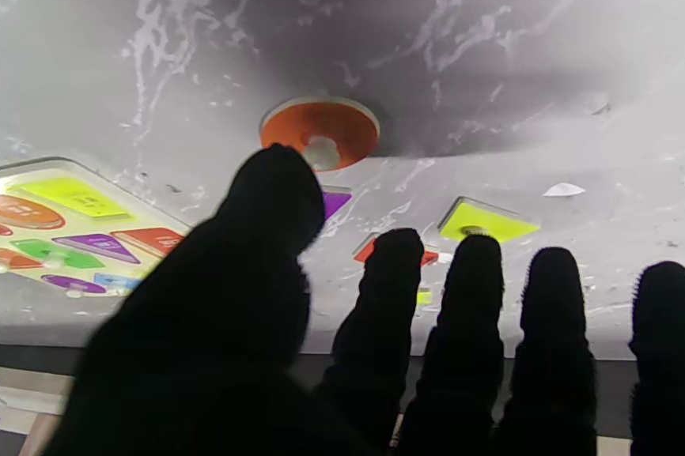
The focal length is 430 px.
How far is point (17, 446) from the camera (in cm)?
74.0
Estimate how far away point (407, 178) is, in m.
0.190
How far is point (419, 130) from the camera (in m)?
0.162
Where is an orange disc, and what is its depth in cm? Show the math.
Location: (319, 130)
Endpoints: (259, 134), (380, 134)
Size in pixels = 380 - 259 = 121 px
True size ≈ 4.8 cm
Depth = focal length * true size / size in pixels = 430 * 4.8 / 121 = 17.1 cm
